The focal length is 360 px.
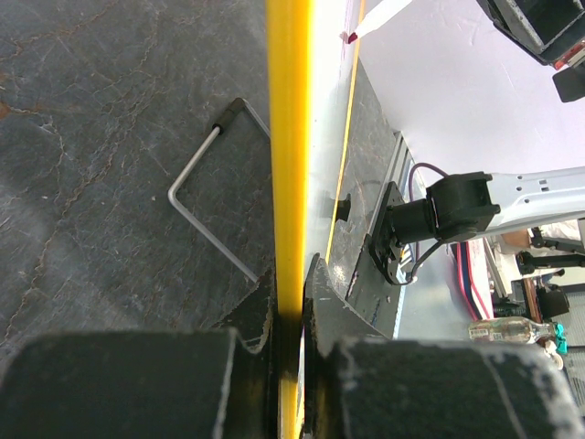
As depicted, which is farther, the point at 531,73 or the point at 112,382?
the point at 531,73

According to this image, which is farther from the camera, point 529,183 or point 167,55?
point 529,183

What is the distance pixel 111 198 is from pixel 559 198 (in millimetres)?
495

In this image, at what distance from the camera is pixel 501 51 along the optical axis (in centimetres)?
64.8

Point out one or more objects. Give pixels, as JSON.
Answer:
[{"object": "bent metal wire", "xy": [173, 189]}]

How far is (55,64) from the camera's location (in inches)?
7.91

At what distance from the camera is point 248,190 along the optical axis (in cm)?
31.3

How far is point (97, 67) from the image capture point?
22.2 cm

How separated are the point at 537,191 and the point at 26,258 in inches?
20.36

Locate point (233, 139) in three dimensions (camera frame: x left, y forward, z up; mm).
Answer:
(57, 314, 71)

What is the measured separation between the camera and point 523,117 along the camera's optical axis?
0.697m

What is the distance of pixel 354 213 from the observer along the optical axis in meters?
0.485

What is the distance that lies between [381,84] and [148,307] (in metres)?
0.671

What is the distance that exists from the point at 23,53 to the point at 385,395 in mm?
243

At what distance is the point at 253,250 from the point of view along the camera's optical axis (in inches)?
11.81

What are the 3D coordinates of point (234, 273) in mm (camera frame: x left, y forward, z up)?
(49, 275, -41)

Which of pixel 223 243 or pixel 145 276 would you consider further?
pixel 223 243

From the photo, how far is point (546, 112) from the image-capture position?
0.678m
